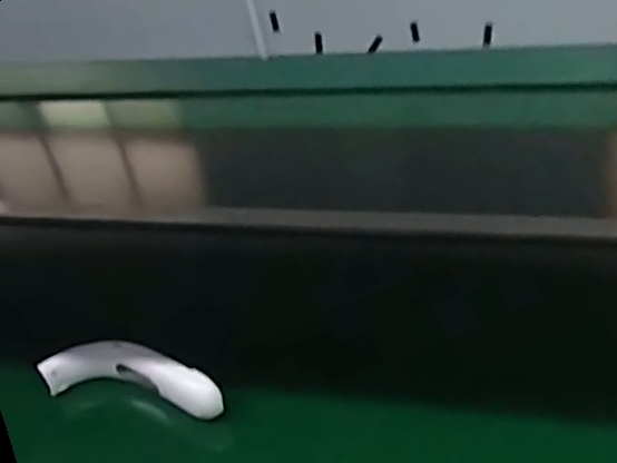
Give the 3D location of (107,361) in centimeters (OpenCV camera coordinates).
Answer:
(-20.5, 13.2, 66.7)

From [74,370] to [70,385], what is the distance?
1.11 inches

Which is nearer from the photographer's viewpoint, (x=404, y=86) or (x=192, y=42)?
(x=192, y=42)

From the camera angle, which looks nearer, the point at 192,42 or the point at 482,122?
the point at 192,42

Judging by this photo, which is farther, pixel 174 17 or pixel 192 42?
pixel 192 42

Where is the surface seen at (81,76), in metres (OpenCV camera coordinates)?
(-0.404, -0.277, 1.165)

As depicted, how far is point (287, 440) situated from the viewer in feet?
2.22

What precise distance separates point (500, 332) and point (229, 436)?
463 millimetres

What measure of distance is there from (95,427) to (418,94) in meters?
0.82

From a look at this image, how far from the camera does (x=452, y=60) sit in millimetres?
1104

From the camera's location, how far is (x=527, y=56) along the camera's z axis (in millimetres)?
1072

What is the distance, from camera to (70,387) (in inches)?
27.27

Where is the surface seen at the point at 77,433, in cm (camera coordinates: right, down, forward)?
(-24.3, 21.3, 68.9)

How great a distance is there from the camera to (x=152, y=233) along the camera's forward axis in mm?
916

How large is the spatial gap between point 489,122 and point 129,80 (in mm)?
690

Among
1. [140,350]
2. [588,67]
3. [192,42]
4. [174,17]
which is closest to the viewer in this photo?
[174,17]

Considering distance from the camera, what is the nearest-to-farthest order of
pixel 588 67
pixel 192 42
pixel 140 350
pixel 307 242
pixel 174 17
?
1. pixel 174 17
2. pixel 192 42
3. pixel 140 350
4. pixel 307 242
5. pixel 588 67

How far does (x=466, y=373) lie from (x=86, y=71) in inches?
32.07

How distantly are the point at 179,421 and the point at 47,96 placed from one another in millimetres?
841

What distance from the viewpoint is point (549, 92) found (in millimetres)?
1184

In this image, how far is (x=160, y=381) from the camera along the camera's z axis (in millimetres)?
638

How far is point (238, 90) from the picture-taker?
1268mm

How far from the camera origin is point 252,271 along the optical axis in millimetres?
937
